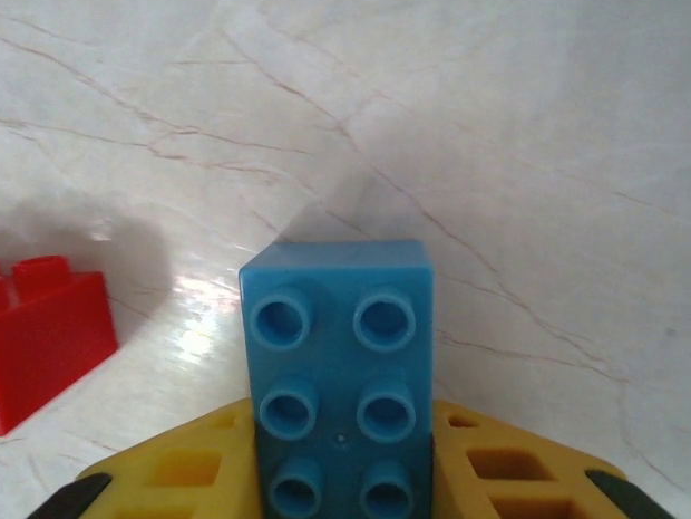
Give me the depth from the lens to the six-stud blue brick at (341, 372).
Approx. 2.8 inches.

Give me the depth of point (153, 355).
Approx. 3.8 inches.

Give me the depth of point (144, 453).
Approx. 2.6 inches.

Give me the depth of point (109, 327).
Approx. 3.7 inches.

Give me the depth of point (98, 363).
Approx. 3.5 inches.

